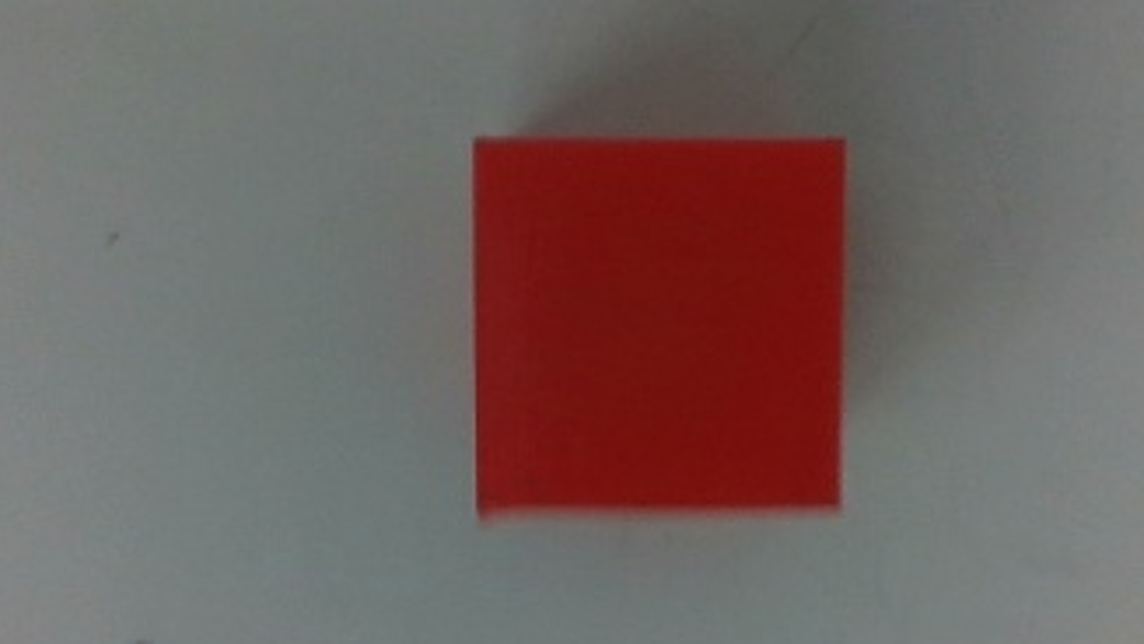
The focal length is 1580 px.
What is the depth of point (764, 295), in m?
0.21
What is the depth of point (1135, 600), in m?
0.26
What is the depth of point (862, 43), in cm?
25.5
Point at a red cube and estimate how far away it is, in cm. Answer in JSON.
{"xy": [659, 243], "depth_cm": 20.5}
